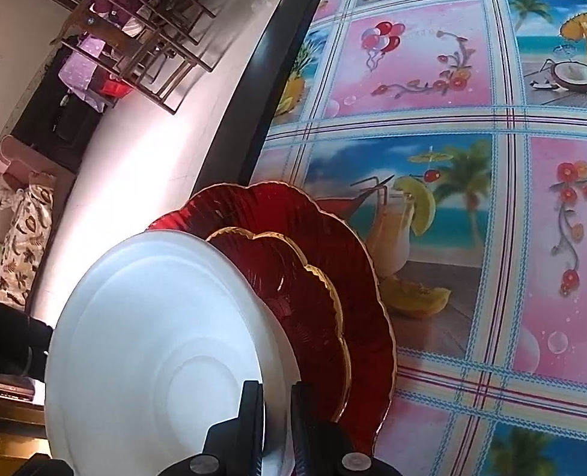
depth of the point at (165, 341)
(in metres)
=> ~0.175 m
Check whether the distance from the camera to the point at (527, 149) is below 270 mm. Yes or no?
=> Yes
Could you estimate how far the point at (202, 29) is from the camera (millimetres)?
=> ~2813 mm
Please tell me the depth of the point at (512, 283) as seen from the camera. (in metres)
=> ~0.147 m
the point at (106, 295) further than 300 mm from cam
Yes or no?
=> No
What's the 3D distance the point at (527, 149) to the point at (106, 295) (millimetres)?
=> ~231 mm
